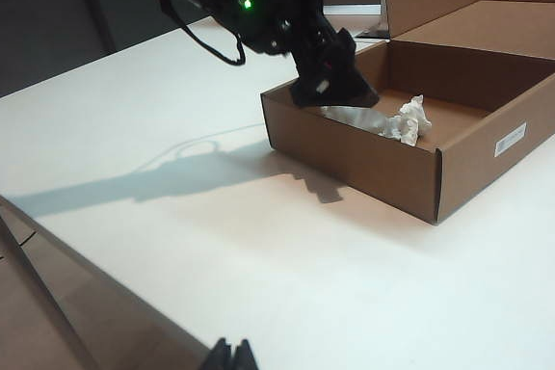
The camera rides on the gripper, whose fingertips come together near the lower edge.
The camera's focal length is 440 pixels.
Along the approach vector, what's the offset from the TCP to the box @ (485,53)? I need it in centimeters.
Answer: 37.3 cm
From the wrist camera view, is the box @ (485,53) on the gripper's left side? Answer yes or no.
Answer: no
